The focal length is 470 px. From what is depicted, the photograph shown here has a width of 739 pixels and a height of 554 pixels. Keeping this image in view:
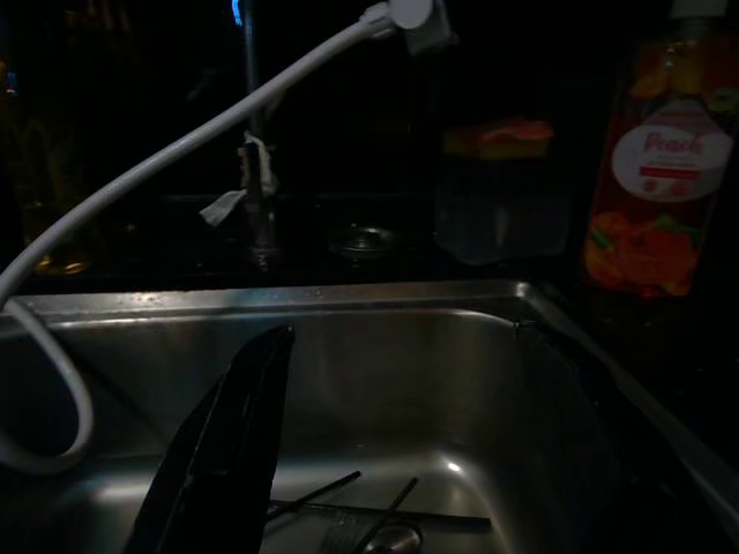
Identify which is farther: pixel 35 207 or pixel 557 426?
pixel 35 207

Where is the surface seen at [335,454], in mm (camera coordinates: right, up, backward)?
(-33, -207, -515)

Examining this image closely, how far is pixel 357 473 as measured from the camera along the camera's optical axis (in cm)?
50.9

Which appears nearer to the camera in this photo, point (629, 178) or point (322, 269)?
point (629, 178)

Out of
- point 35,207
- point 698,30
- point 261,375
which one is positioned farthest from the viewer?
point 35,207

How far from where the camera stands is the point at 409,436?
1.687ft

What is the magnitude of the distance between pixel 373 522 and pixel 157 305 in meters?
0.300

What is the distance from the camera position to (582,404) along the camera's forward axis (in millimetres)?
80

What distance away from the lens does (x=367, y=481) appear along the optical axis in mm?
504

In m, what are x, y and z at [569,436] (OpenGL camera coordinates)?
(0.037, -0.031, -0.084)

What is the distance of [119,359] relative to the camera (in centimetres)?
45.0

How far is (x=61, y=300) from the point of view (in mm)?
448

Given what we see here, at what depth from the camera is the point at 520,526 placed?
0.424m

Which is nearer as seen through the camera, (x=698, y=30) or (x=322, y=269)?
(x=698, y=30)

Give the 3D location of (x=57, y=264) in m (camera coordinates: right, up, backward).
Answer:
(-0.301, 0.001, -0.459)

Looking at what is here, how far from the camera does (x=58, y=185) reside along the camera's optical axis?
0.426 m

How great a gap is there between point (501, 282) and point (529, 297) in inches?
1.26

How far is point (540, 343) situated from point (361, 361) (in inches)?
15.35

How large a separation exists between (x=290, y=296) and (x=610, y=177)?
1.016ft

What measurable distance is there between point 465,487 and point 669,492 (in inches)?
18.23

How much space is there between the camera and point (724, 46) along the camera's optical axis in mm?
338

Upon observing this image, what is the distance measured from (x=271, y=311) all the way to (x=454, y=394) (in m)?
0.204

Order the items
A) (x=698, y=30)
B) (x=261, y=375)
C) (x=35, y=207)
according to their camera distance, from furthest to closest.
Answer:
(x=35, y=207) → (x=698, y=30) → (x=261, y=375)
